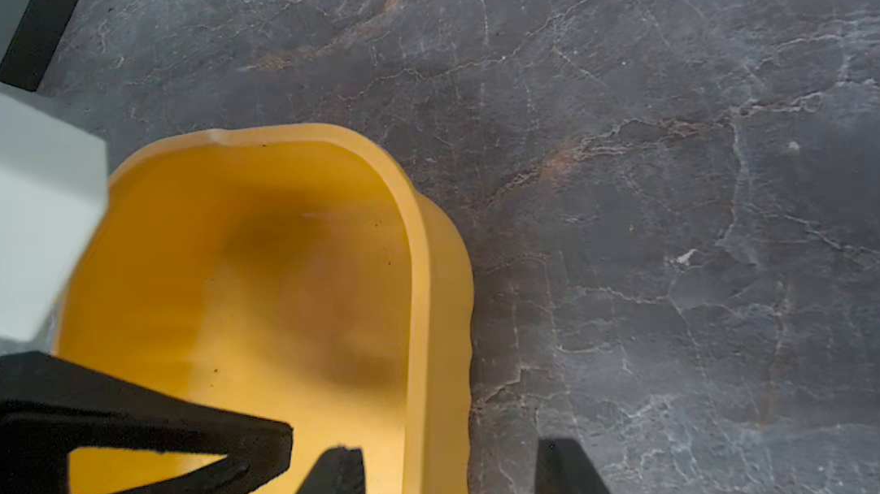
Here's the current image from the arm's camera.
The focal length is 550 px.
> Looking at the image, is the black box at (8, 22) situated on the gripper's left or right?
That's left.
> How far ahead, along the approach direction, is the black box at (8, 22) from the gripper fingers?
About 31.2 cm along the axis.
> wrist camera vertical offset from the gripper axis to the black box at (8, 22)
Looks like 1.1 cm up.
